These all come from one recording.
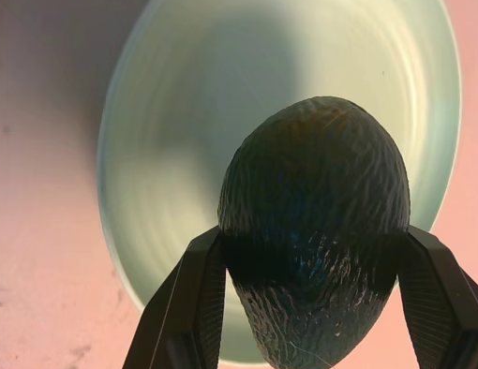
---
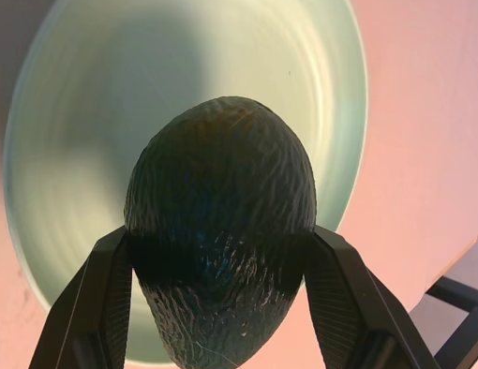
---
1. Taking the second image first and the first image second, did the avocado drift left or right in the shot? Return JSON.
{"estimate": "right"}
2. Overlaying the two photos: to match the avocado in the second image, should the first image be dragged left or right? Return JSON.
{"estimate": "left"}
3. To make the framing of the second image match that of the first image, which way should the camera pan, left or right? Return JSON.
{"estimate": "left"}
